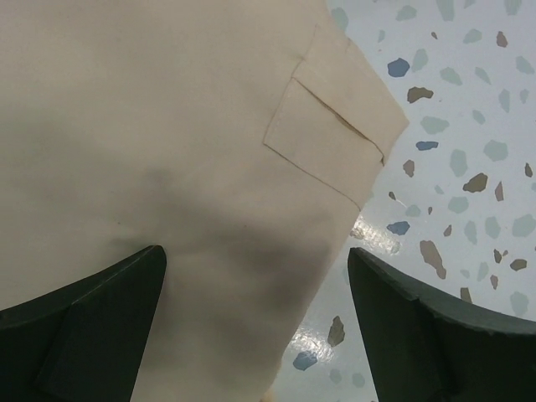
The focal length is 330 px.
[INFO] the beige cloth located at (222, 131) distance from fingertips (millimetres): 60
